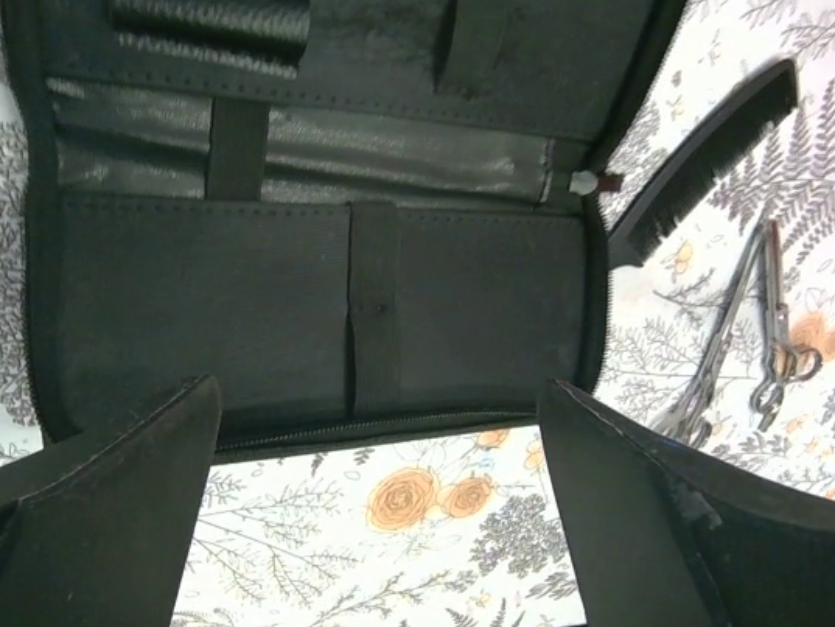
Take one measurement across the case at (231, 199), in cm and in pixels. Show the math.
Actual size: about 21.0 cm
Opposite edges: (27, 199), (596, 199)
Apparent size = 596 - 27 = 569 px
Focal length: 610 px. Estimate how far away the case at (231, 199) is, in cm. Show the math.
Depth = focal length * actual size / apparent size = 610 * 21.0 / 569 = 22.5 cm
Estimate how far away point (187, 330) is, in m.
0.211
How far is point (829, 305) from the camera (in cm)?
39.3
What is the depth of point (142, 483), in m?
0.104
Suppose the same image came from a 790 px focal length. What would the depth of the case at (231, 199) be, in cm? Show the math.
Depth = focal length * actual size / apparent size = 790 * 21.0 / 569 = 29.2 cm
